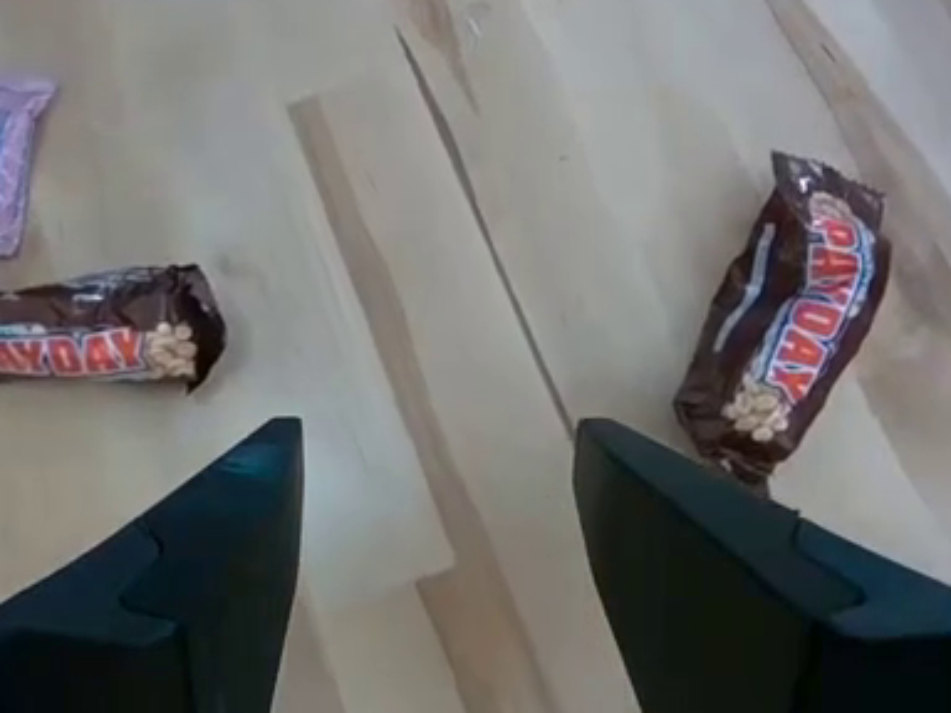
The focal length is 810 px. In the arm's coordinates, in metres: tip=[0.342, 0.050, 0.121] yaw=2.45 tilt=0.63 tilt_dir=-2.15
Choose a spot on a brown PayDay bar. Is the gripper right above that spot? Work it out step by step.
Brown PayDay bar: at (801, 288)
Going straight down, the gripper lands at: (456, 512)
Error right in the picture ≈ 0.095 m
Error up in the picture ≈ 0.058 m
Picture right, in the arm's axes = (cos(yaw), sin(yaw)) = (cos(2.45), sin(2.45)) = (-0.770, 0.638)
Picture up, in the arm's axes = (-sin(yaw), cos(yaw)) = (-0.638, -0.770)
Move = error right · picture right + error up · picture up = 0.095 · (-0.770, 0.638) + 0.058 · (-0.638, -0.770) = (-0.110, 0.016) m
Goal = tip + move = (0.342, 0.050) + (-0.110, 0.016) = (0.232, 0.066) m
Distance to move = √((-0.110)² + 0.016²) = 0.111 m
Lined up (within 0.02 m)? 0.111 ≥ 0.02, so no
